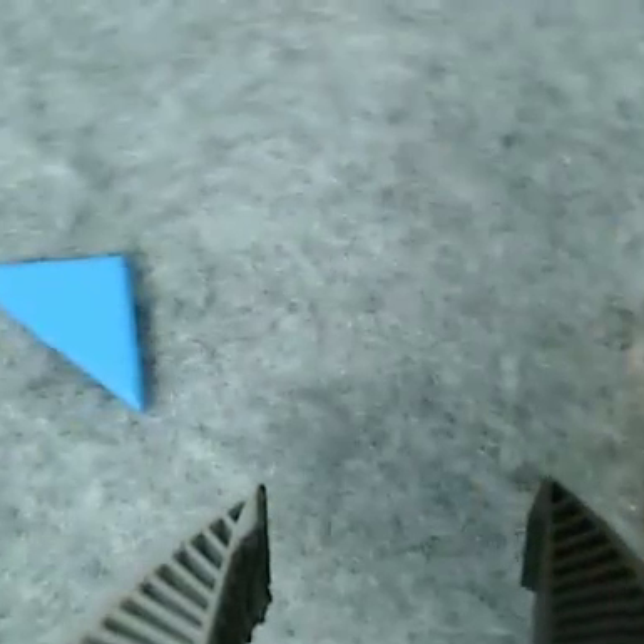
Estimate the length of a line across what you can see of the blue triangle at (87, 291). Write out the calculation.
True size ≈ 2.3 cm
Endpoints: (48, 345), (117, 252)
Size in pixels = √((117 − 48)² + (345 − 252)²) = 116 px
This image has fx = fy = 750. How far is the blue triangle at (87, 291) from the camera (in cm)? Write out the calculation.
Distance = focal length × true size ÷ size in pixels = 750 × 2.3 ÷ 116 = 14.9 cm
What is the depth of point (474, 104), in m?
0.168
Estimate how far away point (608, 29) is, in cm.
17.1
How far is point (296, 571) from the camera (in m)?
0.154
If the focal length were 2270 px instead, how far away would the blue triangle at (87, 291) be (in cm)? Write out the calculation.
Distance = focal length × true size ÷ size in pixels = 2270 × 2.3 ÷ 116 = 45.0 cm
